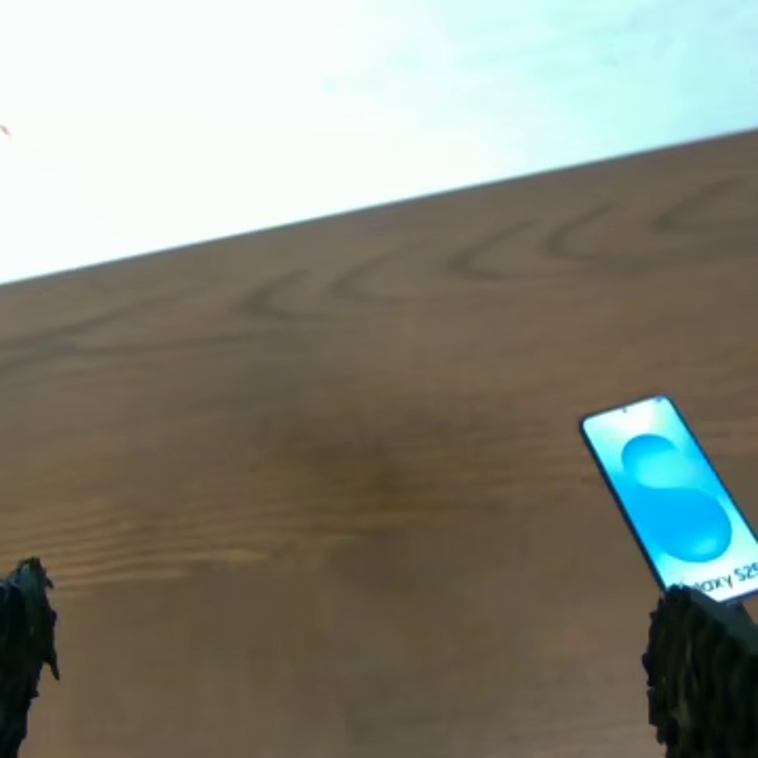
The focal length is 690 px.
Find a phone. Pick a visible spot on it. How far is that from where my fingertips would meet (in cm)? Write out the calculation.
Where the fingertips would meet: at (344, 621), depth ~ 9.5 cm
Phone: at (704, 550), depth ~ 47.1 cm
Ahead = object depth - fingertip depth = 47.1 - 9.5 = 37.6 cm
Right of the fingertips ~ 24.5 cm
Down from the fingertips ~ 8.5 cm
Total distance = sqrt(ahead**2 + right**2 + down**2) = sqrt(37.6**2 + 24.5**2 + 8.5**2) = 45.7 cm
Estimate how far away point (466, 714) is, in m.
0.437
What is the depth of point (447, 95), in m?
0.622
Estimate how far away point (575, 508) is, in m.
0.504
